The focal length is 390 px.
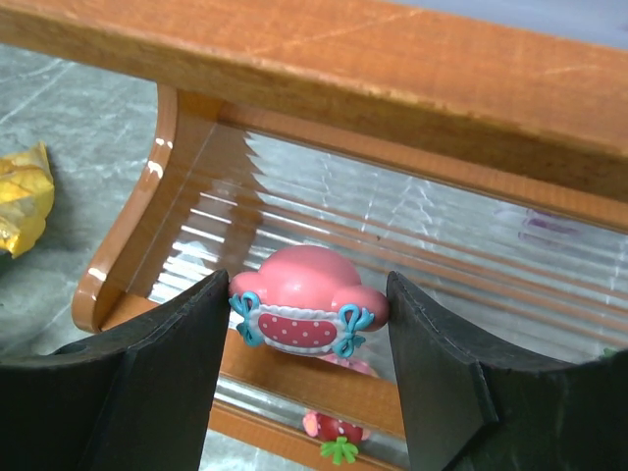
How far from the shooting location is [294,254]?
14.0 centimetres

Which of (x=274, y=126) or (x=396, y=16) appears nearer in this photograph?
(x=396, y=16)

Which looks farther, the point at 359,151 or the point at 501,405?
the point at 359,151

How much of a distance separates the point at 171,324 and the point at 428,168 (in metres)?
0.15

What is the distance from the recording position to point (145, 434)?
0.08m

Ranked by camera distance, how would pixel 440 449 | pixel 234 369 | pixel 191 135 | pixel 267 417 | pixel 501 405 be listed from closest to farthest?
1. pixel 501 405
2. pixel 440 449
3. pixel 234 369
4. pixel 191 135
5. pixel 267 417

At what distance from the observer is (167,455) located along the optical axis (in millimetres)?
90

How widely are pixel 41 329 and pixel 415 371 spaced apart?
0.35 m

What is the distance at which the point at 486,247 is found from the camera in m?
0.24

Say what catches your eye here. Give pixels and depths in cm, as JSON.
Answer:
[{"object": "shelf", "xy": [392, 79], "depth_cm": 5.1}, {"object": "pink toy", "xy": [306, 312], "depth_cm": 12.4}]

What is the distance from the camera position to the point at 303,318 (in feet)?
0.41

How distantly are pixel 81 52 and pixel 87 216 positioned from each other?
0.36m

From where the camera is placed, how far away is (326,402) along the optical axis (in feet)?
0.52

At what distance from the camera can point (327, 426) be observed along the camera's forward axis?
250mm

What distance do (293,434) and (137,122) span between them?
1.155 feet

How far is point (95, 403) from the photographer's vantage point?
62mm

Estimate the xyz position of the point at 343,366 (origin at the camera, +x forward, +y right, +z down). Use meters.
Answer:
(0.174, 0.010, 0.060)

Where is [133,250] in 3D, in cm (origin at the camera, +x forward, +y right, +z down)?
(17.8, -8.7, 0.8)
